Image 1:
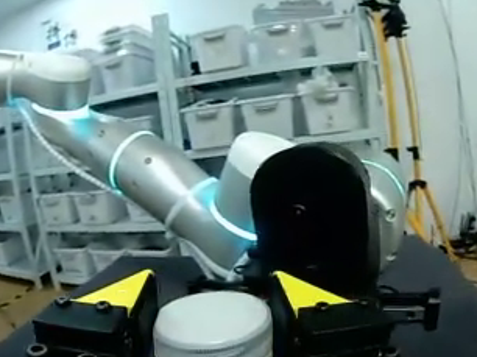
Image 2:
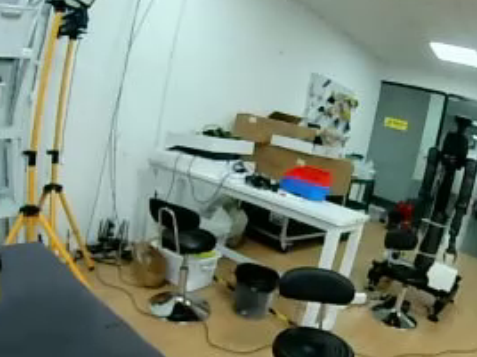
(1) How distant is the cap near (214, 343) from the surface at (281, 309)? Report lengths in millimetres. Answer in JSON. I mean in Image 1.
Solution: {"estimate_mm": 27}
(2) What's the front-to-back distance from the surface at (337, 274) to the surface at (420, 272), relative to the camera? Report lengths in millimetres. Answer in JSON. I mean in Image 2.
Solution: {"estimate_mm": 996}
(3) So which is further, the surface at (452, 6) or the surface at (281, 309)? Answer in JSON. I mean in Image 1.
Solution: {"estimate": "surface at (452, 6)"}
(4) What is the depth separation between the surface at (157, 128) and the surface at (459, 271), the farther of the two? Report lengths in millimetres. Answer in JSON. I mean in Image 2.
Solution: {"estimate_mm": 773}
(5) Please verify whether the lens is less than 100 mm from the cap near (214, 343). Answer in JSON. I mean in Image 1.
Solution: {"estimate": true}
